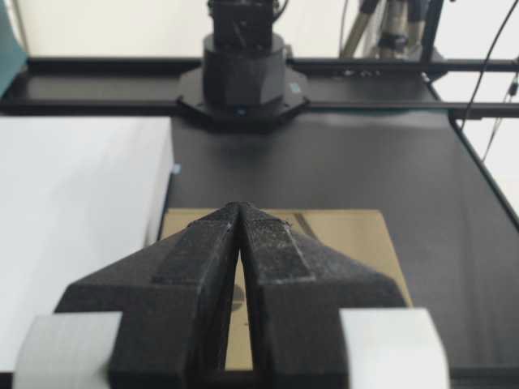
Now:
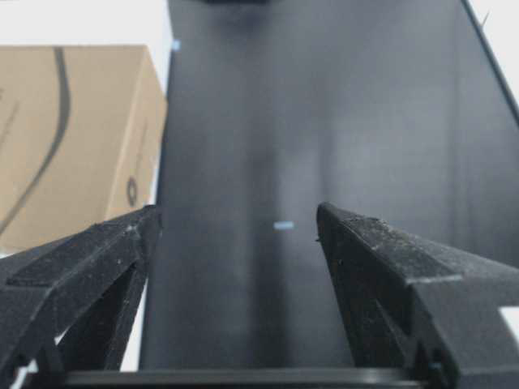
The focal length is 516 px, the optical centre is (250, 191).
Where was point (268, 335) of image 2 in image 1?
out of view
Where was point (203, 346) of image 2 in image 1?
out of view
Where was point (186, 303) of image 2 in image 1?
out of view
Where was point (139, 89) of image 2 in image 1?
[133, 188]
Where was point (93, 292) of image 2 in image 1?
on the gripper
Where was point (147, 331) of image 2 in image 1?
out of view
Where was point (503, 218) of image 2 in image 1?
out of view
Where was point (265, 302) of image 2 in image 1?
out of view
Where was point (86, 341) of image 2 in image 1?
on the gripper
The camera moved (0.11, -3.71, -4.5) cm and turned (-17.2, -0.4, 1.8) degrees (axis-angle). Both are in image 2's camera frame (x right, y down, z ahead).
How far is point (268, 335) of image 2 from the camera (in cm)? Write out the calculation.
Same point in image 1: out of view, so can't triangulate
Estimated depth: about 46.5 cm
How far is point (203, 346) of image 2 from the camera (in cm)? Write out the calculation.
Same point in image 1: out of view, so can't triangulate
Estimated depth: about 46.2 cm
